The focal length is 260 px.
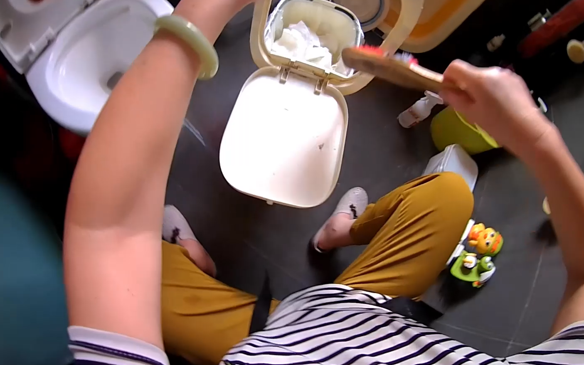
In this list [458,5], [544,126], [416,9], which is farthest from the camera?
[458,5]

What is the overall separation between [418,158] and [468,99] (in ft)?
2.719

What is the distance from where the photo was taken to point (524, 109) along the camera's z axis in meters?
0.165

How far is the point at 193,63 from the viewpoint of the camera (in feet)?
0.566

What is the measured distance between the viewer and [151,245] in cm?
17.0

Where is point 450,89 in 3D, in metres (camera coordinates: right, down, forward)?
(0.182, -0.107, 0.240)

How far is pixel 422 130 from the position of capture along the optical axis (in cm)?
94.1

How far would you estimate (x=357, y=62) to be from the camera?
12.57 inches

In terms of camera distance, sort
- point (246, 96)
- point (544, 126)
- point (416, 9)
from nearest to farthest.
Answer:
point (544, 126) < point (416, 9) < point (246, 96)

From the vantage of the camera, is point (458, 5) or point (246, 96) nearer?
point (246, 96)

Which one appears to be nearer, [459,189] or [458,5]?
[459,189]

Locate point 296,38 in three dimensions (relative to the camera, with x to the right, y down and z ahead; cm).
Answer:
(0.6, -37.5, 59.4)

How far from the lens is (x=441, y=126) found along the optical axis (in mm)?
923

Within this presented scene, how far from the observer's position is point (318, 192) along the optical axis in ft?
1.252

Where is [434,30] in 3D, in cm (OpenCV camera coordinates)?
(59.5, -64.8, 81.9)

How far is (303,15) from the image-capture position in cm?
61.1

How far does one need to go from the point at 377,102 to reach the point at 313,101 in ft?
2.060

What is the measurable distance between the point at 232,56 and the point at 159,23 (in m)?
0.692

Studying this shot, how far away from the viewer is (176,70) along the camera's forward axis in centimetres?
16.0

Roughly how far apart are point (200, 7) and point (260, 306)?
1.474 feet

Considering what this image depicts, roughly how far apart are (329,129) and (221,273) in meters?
0.524

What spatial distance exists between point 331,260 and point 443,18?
3.460 ft
